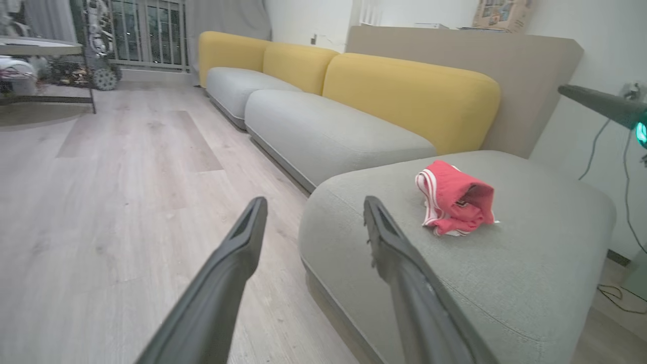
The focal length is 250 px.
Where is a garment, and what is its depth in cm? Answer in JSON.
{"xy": [459, 195], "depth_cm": 44.1}
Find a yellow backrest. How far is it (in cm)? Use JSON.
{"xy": [438, 100], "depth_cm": 119.8}
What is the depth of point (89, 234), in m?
0.775
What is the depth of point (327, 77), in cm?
193.5
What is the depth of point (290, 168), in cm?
126.9
